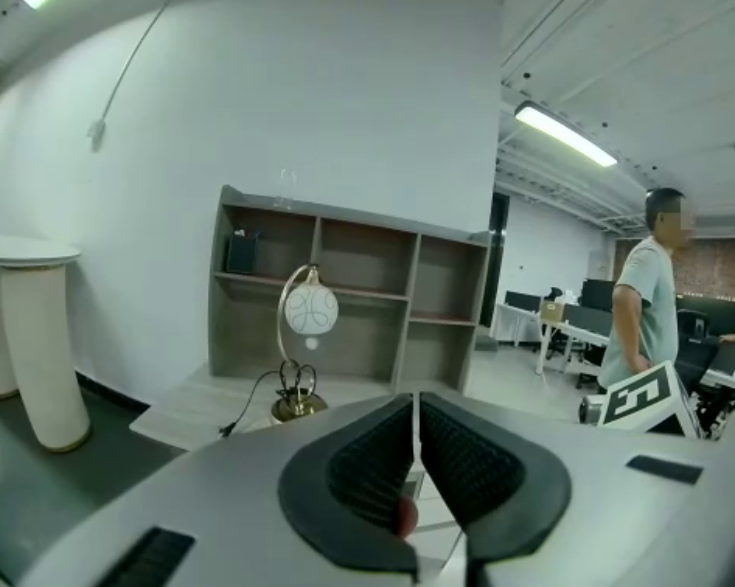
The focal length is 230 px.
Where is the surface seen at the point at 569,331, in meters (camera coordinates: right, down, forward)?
(2.246, 0.471, 2.036)

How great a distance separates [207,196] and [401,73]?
0.892 meters

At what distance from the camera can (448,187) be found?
0.803m

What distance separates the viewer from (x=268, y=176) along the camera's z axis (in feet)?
2.539

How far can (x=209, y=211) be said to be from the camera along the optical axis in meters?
0.789

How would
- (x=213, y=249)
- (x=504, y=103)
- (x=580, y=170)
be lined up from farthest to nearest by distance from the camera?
(x=580, y=170) > (x=504, y=103) > (x=213, y=249)

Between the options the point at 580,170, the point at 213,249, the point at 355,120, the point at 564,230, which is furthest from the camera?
the point at 564,230

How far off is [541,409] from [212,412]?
2510 millimetres

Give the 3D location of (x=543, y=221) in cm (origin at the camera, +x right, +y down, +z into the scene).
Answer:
(303.1, -127.1, 326.6)

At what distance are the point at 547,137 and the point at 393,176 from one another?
2.484 meters

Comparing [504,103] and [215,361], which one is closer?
[215,361]

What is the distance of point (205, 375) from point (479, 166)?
1.252 meters

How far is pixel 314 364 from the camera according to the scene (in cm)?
86.1

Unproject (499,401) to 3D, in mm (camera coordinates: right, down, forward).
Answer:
(1239, 1081, 1940)

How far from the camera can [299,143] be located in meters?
0.759

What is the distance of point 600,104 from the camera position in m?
1.027

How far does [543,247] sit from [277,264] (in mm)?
4246

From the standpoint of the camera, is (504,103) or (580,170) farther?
(580,170)

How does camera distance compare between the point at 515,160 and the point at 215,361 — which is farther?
the point at 515,160

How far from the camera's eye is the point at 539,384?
2236 mm

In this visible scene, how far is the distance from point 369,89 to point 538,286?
4.069 m

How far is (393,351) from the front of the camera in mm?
830

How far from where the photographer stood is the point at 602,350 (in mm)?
1951
